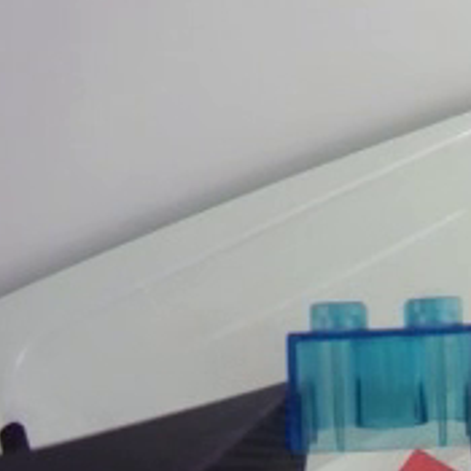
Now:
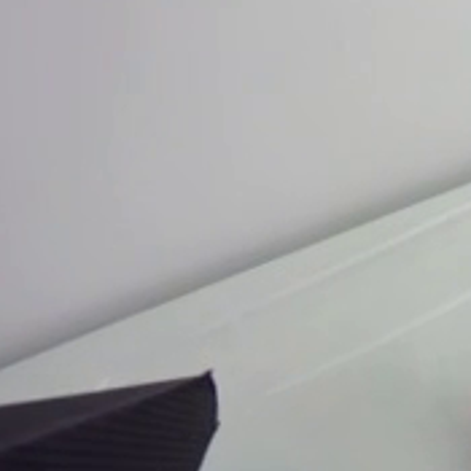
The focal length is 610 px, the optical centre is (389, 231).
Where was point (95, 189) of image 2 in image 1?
[29, 144]
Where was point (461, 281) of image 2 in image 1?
[361, 247]
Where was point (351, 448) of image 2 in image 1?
hidden
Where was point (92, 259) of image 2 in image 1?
[27, 211]
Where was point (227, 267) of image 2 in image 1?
[157, 217]
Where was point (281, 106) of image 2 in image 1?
[209, 62]
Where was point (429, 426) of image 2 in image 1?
hidden
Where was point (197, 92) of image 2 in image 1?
[127, 49]
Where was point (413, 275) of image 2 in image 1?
[313, 242]
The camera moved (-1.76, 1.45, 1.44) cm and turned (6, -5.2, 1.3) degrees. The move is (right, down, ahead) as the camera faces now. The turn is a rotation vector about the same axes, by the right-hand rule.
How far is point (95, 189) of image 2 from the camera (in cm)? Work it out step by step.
Match in image 1: (29, 144)
Lens distortion: too large to triangulate
Depth by eye ≈ 41.1 cm
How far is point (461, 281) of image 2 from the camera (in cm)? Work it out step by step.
Match in image 1: (361, 247)
Lens distortion: small
Without the rotation = (361, 247) rotated by (-6, 5.2, -1.3) degrees = (418, 311)
Parallax in x = 418 - 461 = -43 px
Pixels from centre = 418 - 389 = 29 px
Depth = (focal length * move right - pixels from centre * move ahead) / parallax = (610 * (-1.76) - 29 * 1.44) / (-43) = (-1073.6 - 41.76) / (-43) = -1115.36 / (-43) = 25.9 cm
